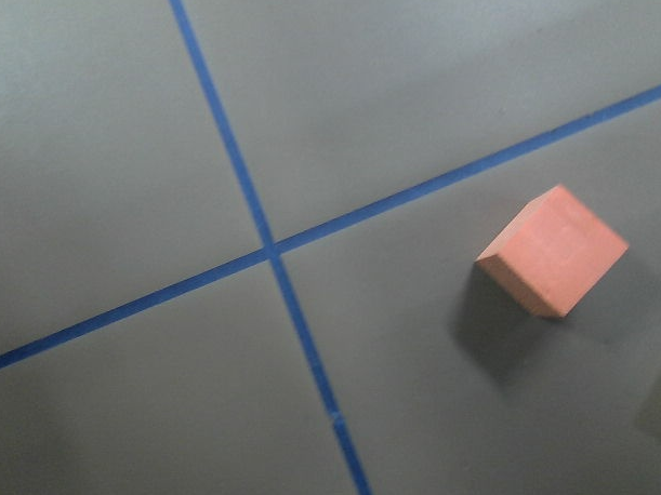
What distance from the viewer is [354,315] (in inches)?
15.06

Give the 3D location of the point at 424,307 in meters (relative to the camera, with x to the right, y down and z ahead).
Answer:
(0.071, 0.045, 0.380)

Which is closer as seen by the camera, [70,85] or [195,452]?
[195,452]

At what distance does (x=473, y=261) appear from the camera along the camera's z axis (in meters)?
0.381

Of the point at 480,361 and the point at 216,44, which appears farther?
the point at 216,44

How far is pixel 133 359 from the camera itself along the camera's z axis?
0.388m

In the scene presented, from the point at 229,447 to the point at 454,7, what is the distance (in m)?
0.384

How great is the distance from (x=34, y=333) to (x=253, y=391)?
179mm

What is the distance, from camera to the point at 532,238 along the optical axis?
1.062 ft

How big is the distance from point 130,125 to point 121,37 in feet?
0.246

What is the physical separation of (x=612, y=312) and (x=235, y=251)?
0.946 ft

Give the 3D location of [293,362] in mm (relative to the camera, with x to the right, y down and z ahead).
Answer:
(-28, 87, 382)

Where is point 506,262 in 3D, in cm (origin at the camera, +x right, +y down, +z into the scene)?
(11.3, 0.9, 32.3)

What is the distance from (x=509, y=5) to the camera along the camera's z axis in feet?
1.300

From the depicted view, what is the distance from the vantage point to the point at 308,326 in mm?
384

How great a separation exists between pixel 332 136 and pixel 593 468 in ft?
1.030

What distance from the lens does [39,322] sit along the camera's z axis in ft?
1.295

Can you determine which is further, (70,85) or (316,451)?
(70,85)

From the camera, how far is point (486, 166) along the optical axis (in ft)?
1.270

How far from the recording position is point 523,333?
14.75 inches

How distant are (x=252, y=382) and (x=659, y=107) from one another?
1.233 ft
